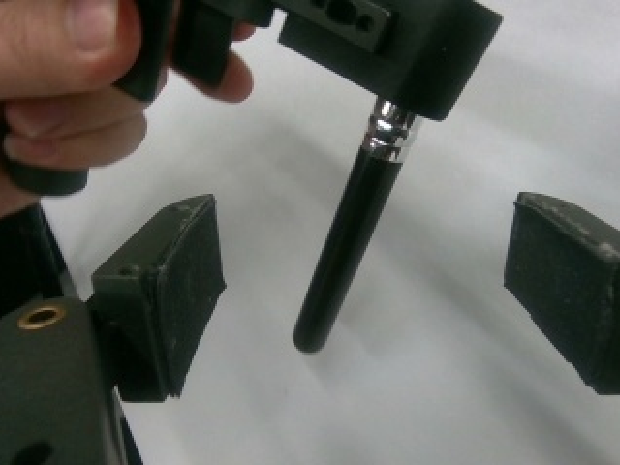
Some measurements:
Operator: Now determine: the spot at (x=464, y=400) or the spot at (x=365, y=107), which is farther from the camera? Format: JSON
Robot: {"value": "spot at (x=365, y=107)"}
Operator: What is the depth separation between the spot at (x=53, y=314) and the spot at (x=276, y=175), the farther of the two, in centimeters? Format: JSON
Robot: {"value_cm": 15.5}
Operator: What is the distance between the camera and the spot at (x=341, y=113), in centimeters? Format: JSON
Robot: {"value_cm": 22.4}
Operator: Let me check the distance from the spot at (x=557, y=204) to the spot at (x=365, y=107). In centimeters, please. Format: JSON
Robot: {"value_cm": 14.3}
